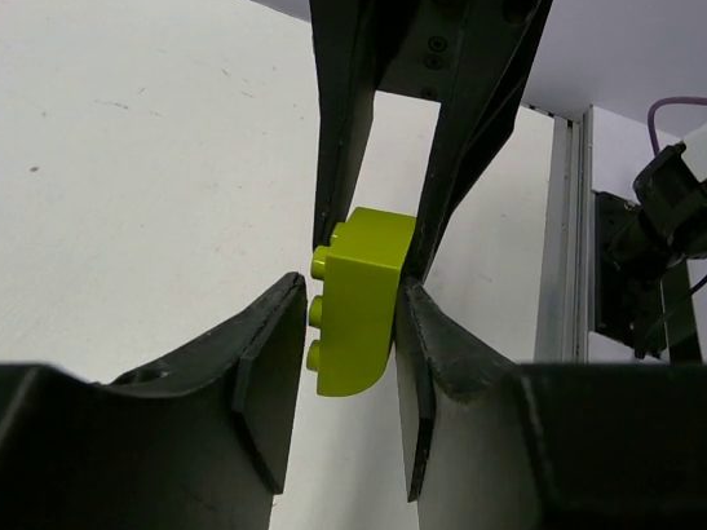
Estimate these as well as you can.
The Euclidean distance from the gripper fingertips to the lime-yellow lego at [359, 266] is 2.4 centimeters.
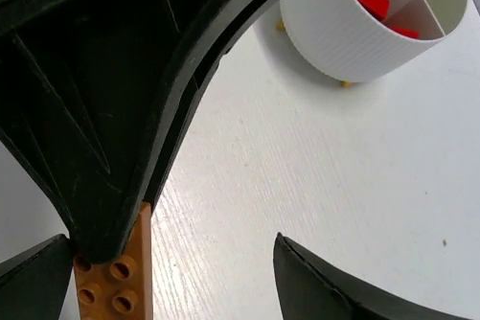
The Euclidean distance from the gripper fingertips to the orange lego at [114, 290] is 2.9 centimeters.
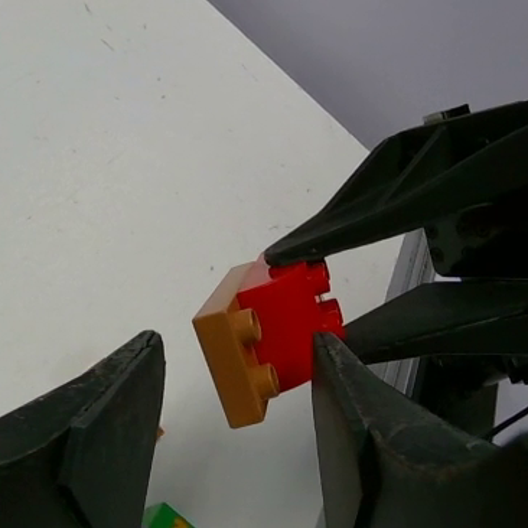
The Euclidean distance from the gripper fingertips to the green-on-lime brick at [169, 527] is 21.9 centimeters.
